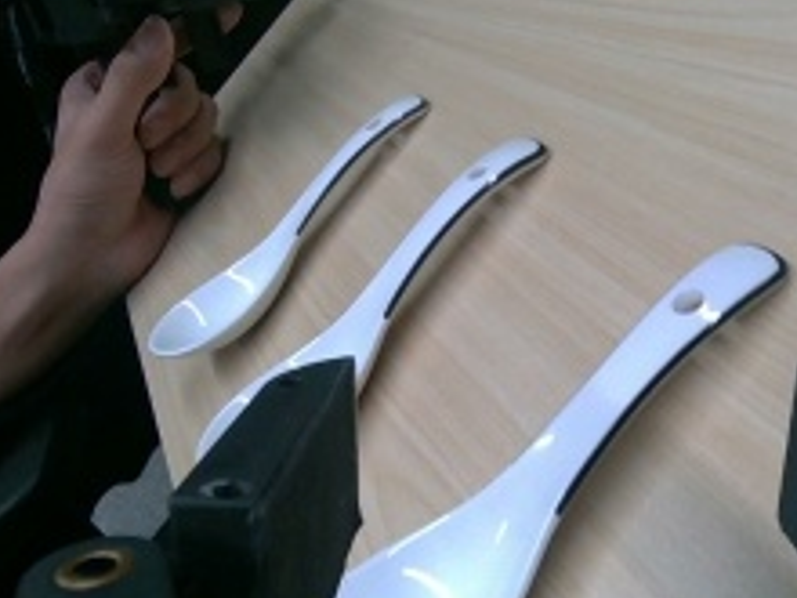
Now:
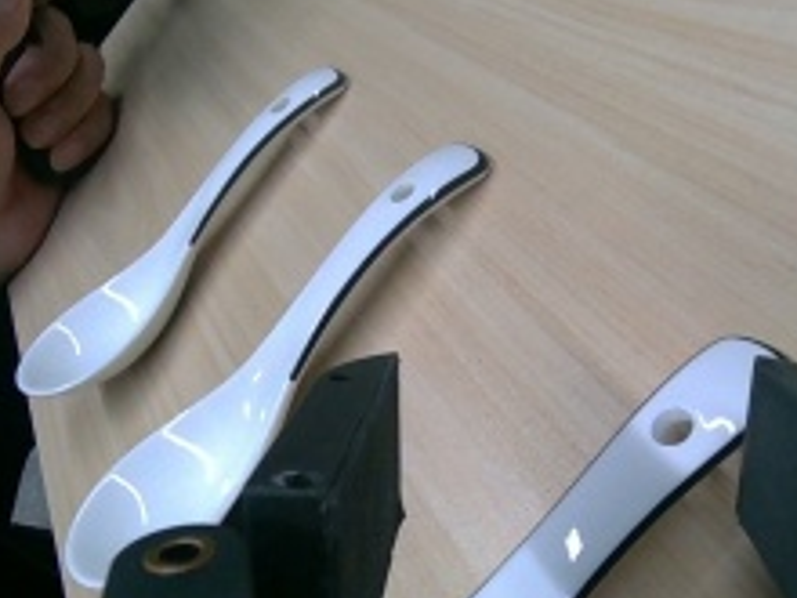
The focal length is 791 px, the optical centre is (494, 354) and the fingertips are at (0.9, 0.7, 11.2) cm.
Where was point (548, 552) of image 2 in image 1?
[585, 407]
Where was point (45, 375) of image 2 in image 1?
[172, 341]
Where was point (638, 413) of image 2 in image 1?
[661, 300]
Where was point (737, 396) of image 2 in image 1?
[739, 278]
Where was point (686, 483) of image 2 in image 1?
[696, 339]
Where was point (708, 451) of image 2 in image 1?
[714, 316]
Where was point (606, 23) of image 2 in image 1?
[640, 41]
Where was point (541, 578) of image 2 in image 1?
[579, 426]
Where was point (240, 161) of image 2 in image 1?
[339, 168]
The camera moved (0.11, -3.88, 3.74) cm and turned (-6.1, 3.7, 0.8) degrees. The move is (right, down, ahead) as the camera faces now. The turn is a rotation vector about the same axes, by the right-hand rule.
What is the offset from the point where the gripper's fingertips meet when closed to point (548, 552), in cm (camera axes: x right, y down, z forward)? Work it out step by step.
Match in image 1: (585, 407)
Lens distortion: small
Without the rotation = (585, 407) rotated by (6.1, -3.7, -0.8) degrees = (534, 322)
Shift in y = 322 - 552 = -230 px
Pixels from centre = 322 - 354 = -32 px
Depth = (focal length * move down - pixels from centre * move ahead) / shift = (791 * (-3.88) - (-32) * 3.74) / (-230) = (-3069.08 - (-119.68)) / (-230) = -2949.4 / (-230) = 12.8 cm
Right of the camera = (x - centre x) * depth / focal length = (548 - 494) * 12.8 / 791 = 0.9 cm
Down from the camera = (y - centre y) * depth / focal length = (552 - 354) * 12.8 / 791 = 3.2 cm
From the fingertips = (right, down, depth) - fingertips = (0.9, 3.2, 12.8) - (0.9, 0.7, 11.2) = (0.0, 2.5, 1.6) cm
Between the fingers? no
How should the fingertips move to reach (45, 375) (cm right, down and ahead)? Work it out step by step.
Match in image 1: (172, 341)
Lens distortion: small
Without the rotation = (172, 341) rotated by (6.1, -3.7, -0.8) degrees = (107, 260)
Shift in y = 260 - 375 = -115 px
Pixels from centre = 260 - 354 = -94 px
Depth = (focal length * move down - pixels from centre * move ahead) / shift = (791 * (-3.88) - (-94) * 3.74) / (-115) = (-3069.08 - (-351.56)) / (-115) = -2717.52 / (-115) = 23.6 cm
Right of the camera = (x - centre x) * depth / focal length = (45 - 494) * 23.6 / 791 = -13.4 cm
Down from the camera = (y - centre y) * depth / focal length = (375 - 354) * 23.6 / 791 = 0.6 cm
From the fingertips = (right, down, depth) - fingertips = (-13.4, 0.6, 23.6) - (0.9, 0.7, 11.2) = (-14.3, -0.1, 12.4) cm
Between the fingers? no
